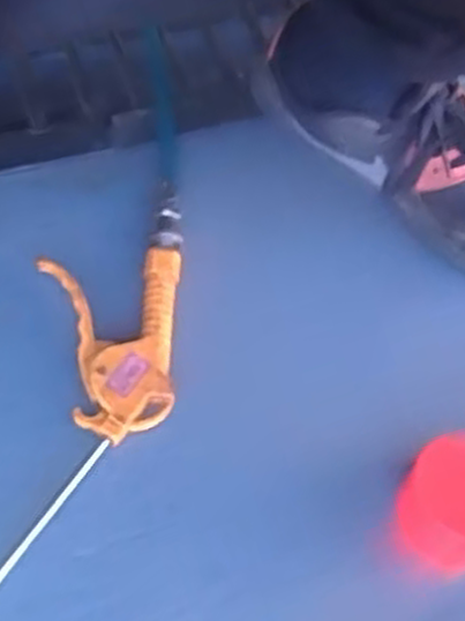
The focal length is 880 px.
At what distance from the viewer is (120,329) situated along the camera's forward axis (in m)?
0.592

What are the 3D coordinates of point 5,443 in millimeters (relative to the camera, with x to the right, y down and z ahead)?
(-139, 81, 545)

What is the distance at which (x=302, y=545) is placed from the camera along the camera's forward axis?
534 millimetres

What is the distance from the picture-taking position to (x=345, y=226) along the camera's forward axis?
656 mm

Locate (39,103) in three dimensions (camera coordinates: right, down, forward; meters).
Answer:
(-0.152, -0.164, 0.691)

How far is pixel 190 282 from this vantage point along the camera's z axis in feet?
2.068

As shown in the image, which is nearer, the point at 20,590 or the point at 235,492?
the point at 20,590

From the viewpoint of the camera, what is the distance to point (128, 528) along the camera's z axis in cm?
52.8

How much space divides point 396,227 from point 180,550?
0.281 meters

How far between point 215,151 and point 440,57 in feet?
0.768

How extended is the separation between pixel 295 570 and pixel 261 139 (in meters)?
0.326

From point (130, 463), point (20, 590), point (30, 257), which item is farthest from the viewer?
point (30, 257)

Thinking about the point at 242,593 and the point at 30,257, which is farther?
the point at 30,257

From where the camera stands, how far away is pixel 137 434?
56.1cm

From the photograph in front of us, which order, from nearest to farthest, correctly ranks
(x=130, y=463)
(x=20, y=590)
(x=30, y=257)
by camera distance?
1. (x=20, y=590)
2. (x=130, y=463)
3. (x=30, y=257)

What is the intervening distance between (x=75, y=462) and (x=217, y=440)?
92 millimetres

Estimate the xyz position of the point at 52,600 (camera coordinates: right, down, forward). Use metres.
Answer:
(-0.100, 0.162, 0.501)

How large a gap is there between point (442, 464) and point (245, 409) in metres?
0.142

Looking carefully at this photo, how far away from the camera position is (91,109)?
69.4 centimetres

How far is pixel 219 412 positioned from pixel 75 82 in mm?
302

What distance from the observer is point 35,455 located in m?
0.542

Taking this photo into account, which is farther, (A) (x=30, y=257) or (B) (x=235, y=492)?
(A) (x=30, y=257)

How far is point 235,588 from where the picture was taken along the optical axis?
20.32 inches
